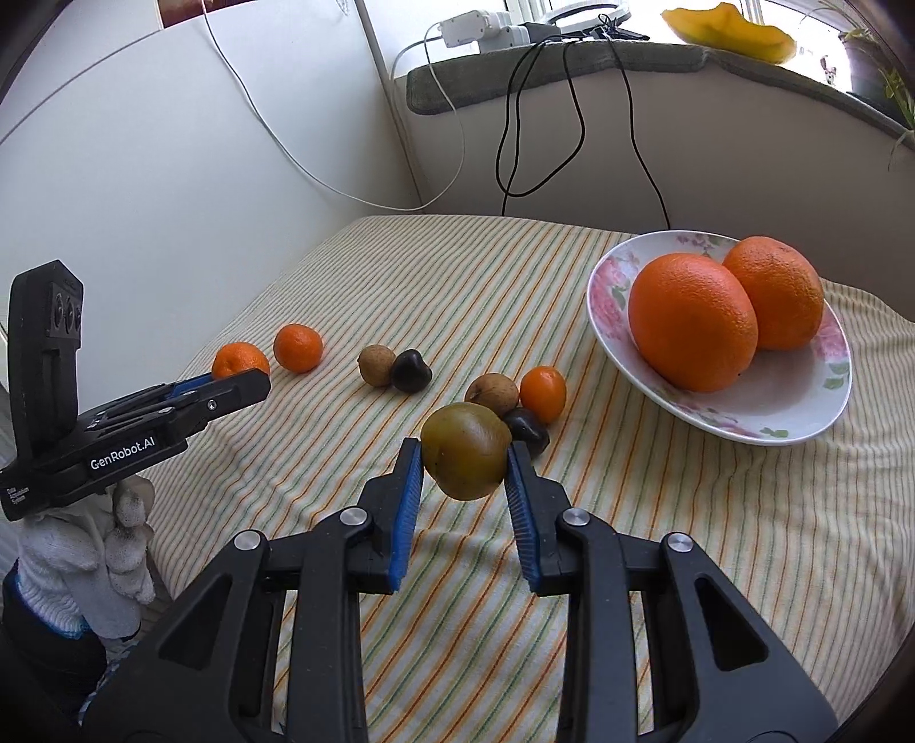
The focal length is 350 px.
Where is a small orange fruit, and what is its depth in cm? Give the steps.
Location: (541, 385)
Opposite edges: (524, 375), (563, 407)
Span in the image = √((563 − 524)² + (407 − 375)²) = 50 px
Actual span ≈ 2.5 cm
Depth = focal length × actual span / span in the image = 350 × 2.5 / 50 = 17.5 cm
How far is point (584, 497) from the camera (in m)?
0.141
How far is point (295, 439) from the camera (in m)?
0.205
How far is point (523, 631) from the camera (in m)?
0.105
